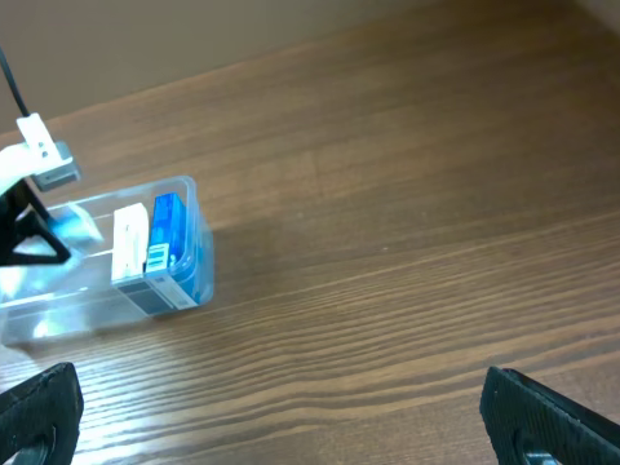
* **true distance the point at (597,66) to the point at (547,51):** 7.4 cm
* **true distance the point at (602,98) to the point at (97,181):** 74.6 cm
* **true distance the point at (459,92) to the point at (556,429):** 62.9 cm
* **the point at (556,429) camera distance:** 7.3 cm
* **depth to the point at (168,67):** 76.4 cm
